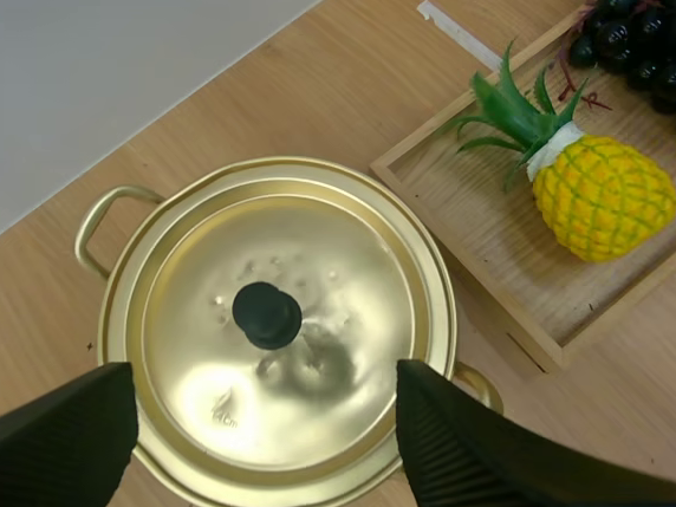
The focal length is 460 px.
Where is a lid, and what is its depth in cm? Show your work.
Location: (284, 397)
Edge pixels: (220, 169), (343, 504)
Span in the image = sqrt((343 - 220)^2 + (504 - 169)^2) = 357 px
Physical span ≈ 16.9 cm
Depth = focal length * physical span / span in the image = 460 * 16.9 / 357 = 21.8 cm
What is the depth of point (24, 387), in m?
0.30
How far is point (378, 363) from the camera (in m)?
0.21
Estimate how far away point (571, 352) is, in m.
0.24
